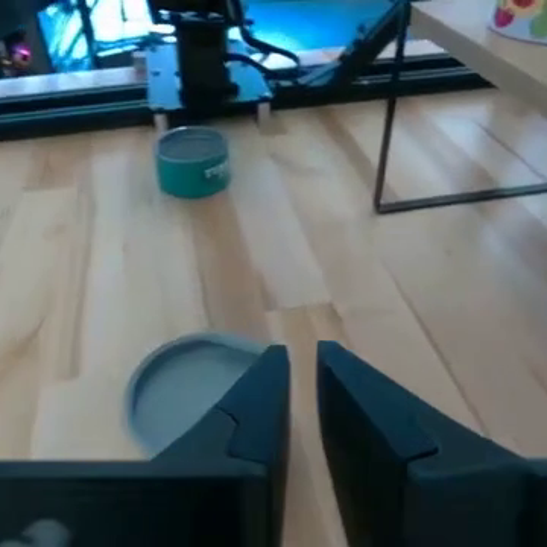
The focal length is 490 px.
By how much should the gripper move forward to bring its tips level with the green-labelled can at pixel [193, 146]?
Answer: 32.8 cm.
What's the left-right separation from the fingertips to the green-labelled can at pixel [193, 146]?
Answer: Left 6.2 cm.
